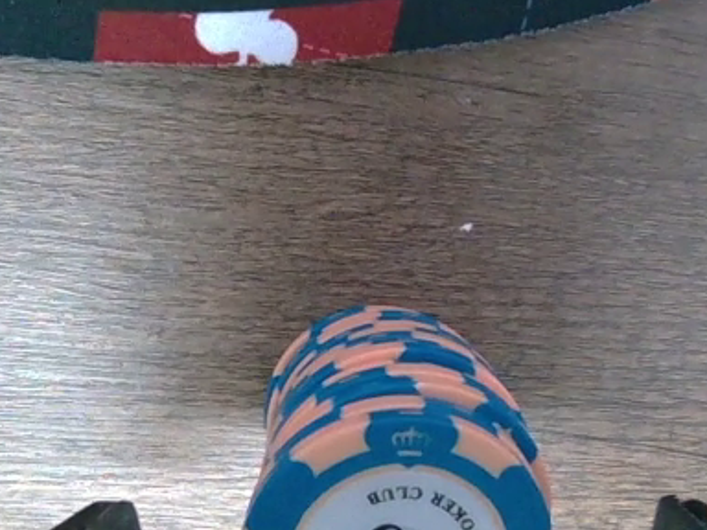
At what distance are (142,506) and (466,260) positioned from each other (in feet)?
0.25

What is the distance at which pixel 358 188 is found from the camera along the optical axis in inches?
4.81

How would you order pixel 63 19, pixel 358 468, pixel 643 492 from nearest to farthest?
pixel 358 468
pixel 63 19
pixel 643 492

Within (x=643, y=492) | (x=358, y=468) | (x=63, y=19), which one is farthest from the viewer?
(x=643, y=492)

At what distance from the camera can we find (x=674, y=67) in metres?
0.12

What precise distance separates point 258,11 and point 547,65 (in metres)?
0.05

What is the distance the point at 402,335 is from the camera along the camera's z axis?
0.358ft

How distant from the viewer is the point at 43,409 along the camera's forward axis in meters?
0.13

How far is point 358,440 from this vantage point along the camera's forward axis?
0.09 meters

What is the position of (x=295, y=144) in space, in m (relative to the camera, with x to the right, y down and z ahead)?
(-0.009, -0.020, 0.120)

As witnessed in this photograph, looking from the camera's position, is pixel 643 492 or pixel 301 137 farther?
pixel 643 492

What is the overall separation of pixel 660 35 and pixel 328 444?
8.8 centimetres

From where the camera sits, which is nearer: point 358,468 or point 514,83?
point 358,468

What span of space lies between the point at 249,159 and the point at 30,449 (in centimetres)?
6.5

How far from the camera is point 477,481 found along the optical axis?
0.281ft

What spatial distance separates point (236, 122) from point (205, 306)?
32 mm

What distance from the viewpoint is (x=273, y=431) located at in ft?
0.35

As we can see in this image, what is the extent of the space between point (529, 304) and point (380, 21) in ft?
0.18

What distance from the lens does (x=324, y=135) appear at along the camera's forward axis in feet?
0.39

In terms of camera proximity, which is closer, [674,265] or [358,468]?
[358,468]

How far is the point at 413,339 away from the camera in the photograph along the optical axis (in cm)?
10.8

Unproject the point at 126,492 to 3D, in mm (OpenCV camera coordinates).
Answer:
(-42, 42, 132)

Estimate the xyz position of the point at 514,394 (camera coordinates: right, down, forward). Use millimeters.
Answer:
(30, 24, 133)
